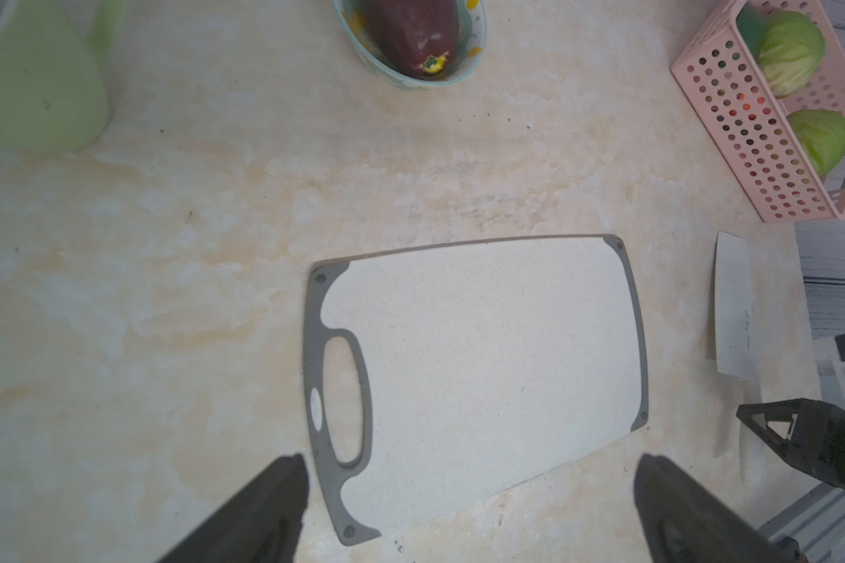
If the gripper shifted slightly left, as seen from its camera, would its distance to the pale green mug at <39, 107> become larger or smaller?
smaller
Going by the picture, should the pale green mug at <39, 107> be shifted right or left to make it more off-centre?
left
